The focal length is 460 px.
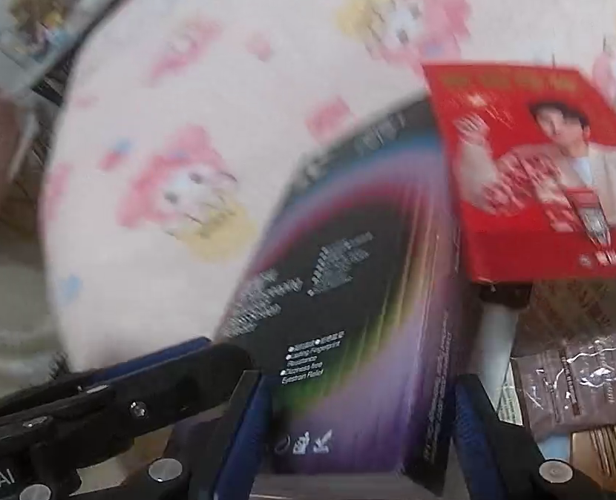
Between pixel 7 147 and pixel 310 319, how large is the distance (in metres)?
1.224

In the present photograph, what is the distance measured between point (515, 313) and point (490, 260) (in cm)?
5.9

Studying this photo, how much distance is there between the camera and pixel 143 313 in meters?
0.261

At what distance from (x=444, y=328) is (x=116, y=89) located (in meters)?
0.409

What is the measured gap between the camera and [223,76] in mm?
333

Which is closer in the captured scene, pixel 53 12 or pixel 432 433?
pixel 432 433

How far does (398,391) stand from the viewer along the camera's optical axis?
9.8 centimetres

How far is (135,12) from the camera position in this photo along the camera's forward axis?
53.5 centimetres

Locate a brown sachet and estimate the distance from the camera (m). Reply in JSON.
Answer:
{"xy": [602, 364], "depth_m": 0.145}

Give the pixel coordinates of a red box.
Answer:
[557, 171]

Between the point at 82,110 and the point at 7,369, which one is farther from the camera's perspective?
the point at 7,369

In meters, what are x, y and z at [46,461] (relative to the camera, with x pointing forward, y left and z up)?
(0.085, 0.061, -0.047)

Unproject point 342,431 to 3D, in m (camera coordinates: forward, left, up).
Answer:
(0.098, -0.007, -0.041)

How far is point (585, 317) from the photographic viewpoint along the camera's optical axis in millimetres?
155

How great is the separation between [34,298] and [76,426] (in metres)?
1.186

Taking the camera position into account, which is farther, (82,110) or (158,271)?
(82,110)

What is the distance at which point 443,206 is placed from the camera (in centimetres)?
14.0

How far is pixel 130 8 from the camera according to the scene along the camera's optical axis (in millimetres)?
563

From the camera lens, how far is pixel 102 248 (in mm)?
290
